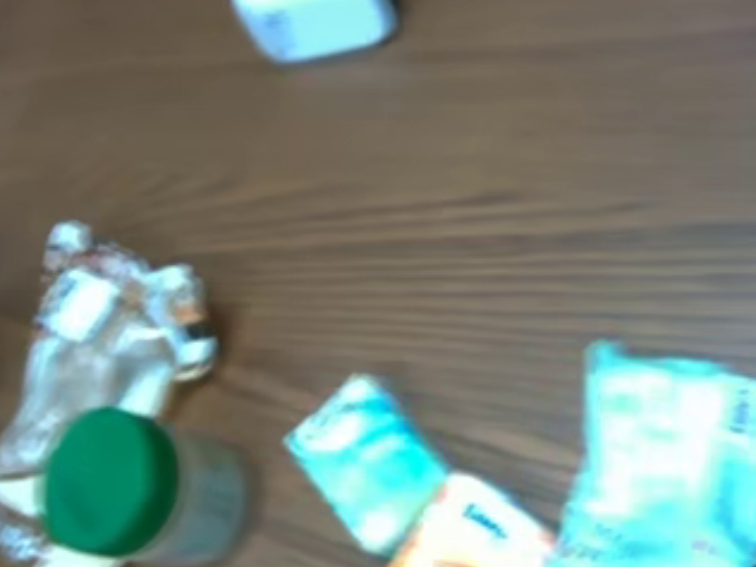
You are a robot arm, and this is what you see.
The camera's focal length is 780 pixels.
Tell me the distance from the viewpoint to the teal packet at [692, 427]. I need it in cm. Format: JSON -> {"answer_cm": 30.1}
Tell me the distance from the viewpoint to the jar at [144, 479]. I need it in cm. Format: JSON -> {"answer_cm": 33.5}
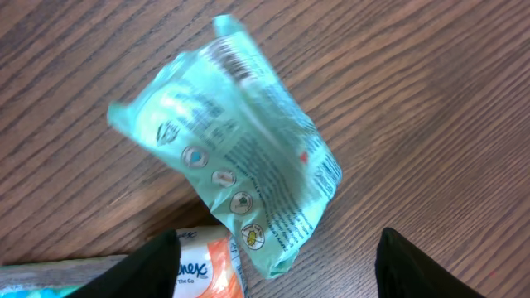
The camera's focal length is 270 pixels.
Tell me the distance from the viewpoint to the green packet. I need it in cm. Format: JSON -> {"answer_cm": 13.2}
